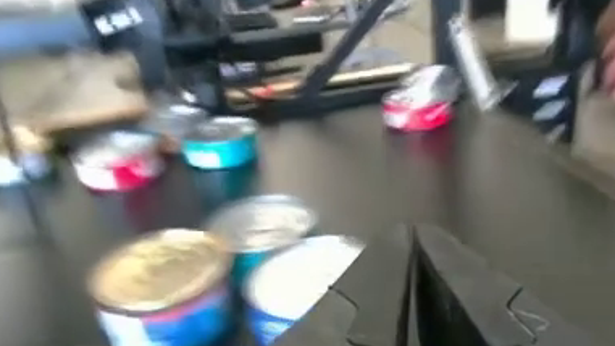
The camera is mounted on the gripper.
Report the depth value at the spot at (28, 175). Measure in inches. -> Somewhere near 25.1 inches.
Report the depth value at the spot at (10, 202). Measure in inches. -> Somewhere near 22.6 inches.
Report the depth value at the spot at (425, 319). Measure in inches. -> Somewhere near 3.5 inches.
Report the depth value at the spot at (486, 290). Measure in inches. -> Somewhere near 2.8 inches.
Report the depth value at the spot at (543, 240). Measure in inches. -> Somewhere near 15.6 inches.
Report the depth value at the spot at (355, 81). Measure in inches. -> Somewhere near 31.2 inches.
